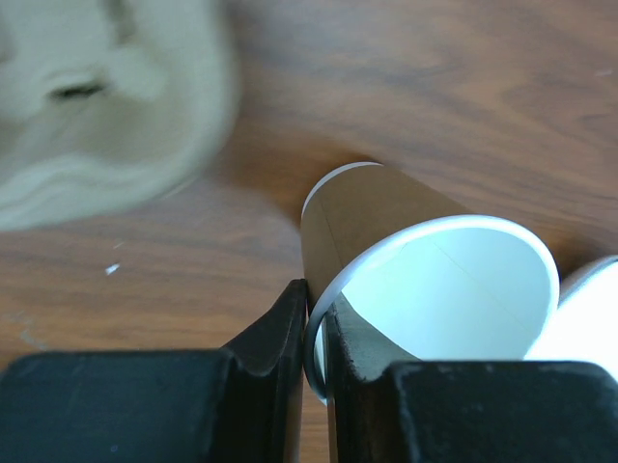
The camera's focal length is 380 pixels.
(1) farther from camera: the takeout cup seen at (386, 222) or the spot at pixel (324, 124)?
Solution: spot at pixel (324, 124)
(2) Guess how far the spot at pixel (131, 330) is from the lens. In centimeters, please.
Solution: 21.7
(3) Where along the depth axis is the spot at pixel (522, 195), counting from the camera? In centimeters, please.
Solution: 22.8
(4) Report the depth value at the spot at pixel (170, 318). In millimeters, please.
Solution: 219
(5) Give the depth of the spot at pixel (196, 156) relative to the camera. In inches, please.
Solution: 4.3
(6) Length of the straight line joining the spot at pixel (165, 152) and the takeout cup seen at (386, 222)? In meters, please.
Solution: 0.070
